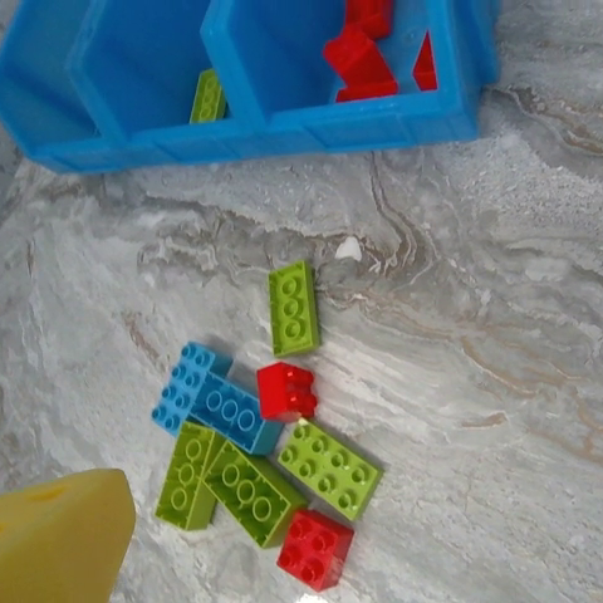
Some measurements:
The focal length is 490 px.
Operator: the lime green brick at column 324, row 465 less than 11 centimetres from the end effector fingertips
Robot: No.
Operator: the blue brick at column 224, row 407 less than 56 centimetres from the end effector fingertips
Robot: Yes.
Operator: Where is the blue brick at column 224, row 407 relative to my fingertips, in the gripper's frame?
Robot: Left: 9.5 centimetres, then down: 12.9 centimetres, then forward: 19.4 centimetres.
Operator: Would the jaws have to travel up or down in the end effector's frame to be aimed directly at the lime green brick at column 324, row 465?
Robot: Down.
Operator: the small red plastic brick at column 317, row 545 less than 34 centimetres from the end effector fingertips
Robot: Yes.
